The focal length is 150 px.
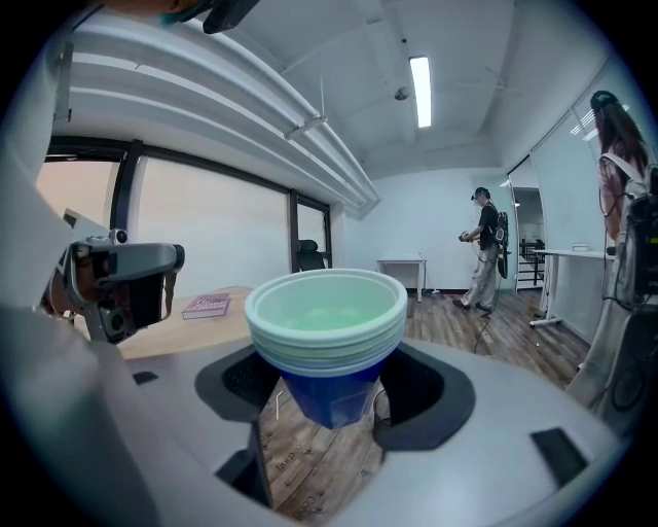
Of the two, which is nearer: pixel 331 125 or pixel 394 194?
pixel 331 125

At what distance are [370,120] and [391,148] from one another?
988 millimetres

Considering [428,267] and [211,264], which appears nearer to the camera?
[211,264]

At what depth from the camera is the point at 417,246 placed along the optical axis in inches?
114.76

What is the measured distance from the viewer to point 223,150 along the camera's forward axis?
918 mm

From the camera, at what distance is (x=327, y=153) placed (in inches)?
59.02

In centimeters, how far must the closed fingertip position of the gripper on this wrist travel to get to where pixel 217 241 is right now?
144.4

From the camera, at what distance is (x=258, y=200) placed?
153.6 cm

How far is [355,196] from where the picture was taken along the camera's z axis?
2914mm

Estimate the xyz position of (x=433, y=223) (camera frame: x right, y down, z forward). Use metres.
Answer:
(2.055, -0.655, 2.732)

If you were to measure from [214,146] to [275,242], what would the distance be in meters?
1.134

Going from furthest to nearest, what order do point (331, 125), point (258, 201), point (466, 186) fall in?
point (466, 186), point (331, 125), point (258, 201)

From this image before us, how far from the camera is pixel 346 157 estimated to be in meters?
1.596

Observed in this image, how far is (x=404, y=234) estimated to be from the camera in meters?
3.035

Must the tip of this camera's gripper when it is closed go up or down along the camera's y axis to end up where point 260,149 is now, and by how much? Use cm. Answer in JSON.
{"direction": "up", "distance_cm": 99.2}

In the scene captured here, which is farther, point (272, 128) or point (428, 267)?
point (428, 267)

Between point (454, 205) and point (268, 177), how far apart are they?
3251 mm

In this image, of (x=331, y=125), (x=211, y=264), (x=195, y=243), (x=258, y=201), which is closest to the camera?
(x=195, y=243)

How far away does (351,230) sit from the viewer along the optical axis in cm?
303.1

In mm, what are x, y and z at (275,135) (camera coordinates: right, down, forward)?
(-489, -1080, 1137)

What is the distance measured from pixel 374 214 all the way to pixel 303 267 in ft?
7.995

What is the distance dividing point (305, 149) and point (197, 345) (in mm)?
1797

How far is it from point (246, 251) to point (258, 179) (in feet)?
2.531

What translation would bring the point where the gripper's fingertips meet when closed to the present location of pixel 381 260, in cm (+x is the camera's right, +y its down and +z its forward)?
(94.7, 2.1, 262.6)

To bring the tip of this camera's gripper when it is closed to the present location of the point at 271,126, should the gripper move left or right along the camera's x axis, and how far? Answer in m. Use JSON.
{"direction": "left", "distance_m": 0.456}

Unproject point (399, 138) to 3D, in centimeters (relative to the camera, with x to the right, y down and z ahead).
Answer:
(148.1, -252.5, 268.8)

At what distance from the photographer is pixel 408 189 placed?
9.570ft
